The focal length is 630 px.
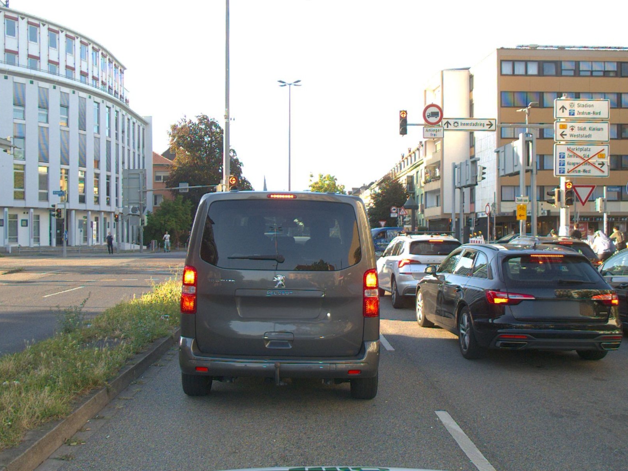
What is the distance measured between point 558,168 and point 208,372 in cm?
1985

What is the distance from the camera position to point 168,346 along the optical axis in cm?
828

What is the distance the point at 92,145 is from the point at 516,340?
213ft

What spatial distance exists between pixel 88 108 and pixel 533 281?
65.1 m

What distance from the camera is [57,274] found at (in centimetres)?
2525

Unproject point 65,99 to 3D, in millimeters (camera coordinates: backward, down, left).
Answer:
(-62683, -12913, 24725)

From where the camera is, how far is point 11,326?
10454 mm

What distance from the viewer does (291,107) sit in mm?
56112

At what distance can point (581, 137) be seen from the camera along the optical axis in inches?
886

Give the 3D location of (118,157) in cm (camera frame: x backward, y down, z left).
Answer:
(-7236, -856, 2244)

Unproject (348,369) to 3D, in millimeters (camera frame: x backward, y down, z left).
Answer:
(-5422, 1089, -296)

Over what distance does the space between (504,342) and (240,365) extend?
359 centimetres

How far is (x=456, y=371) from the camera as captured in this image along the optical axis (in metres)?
7.31

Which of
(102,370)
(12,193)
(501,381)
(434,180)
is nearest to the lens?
(102,370)

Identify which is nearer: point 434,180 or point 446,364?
point 446,364

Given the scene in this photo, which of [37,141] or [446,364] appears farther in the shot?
[37,141]

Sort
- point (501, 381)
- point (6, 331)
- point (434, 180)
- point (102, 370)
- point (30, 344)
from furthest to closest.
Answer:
point (434, 180), point (6, 331), point (30, 344), point (501, 381), point (102, 370)

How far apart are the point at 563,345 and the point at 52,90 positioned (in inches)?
2469

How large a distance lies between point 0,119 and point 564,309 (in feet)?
197

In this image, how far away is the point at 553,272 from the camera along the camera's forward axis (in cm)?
782

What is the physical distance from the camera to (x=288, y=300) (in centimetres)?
549

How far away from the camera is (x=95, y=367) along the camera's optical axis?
581cm

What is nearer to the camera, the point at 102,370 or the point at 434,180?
the point at 102,370
